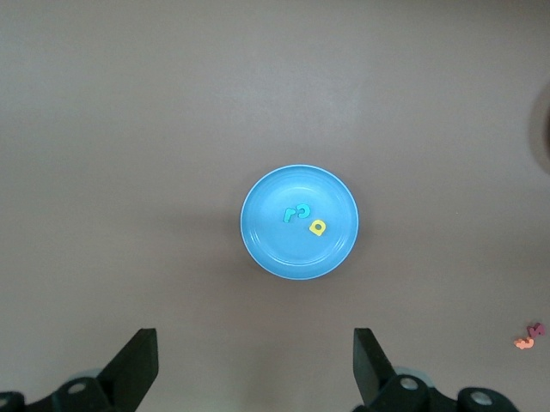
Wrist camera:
The z-distance from the camera to the spot at <159, 68> is 0.545 meters.
Relative to the camera, the spot at <399, 380> sits at a depth of 0.106 meters.
The distance between the camera and the spot at <386, 69> comes out to 0.537 meters.
The spot at <386, 69> and the spot at <369, 63> sit about 0.028 meters from each other.
